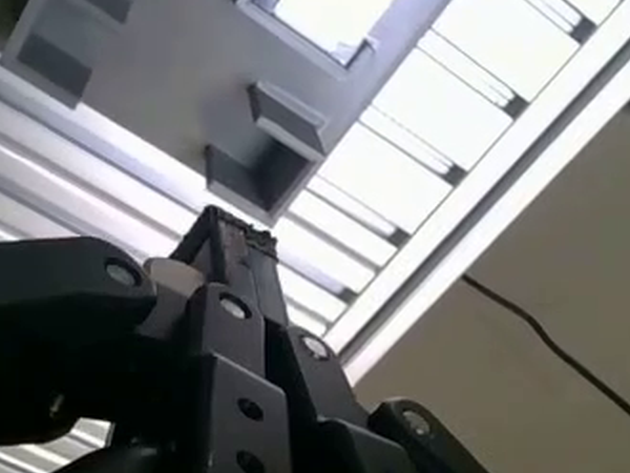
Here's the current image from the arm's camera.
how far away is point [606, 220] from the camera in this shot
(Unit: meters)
1.40 meters
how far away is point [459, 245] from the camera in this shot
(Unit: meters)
0.38 meters
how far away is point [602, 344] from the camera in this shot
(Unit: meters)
1.53 meters
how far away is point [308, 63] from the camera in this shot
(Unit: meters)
0.32 meters
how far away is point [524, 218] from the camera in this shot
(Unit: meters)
1.37 meters
